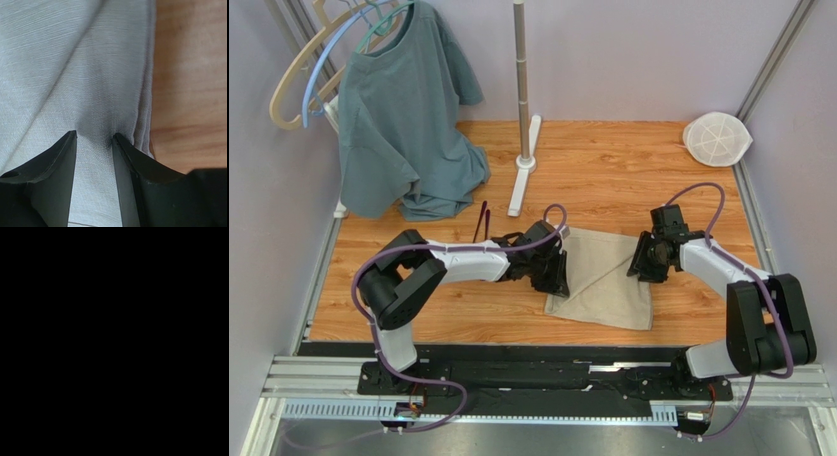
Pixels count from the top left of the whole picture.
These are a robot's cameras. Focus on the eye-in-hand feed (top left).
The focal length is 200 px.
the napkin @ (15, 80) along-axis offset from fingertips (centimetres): 3.0
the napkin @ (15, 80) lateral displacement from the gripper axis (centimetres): left 5.8
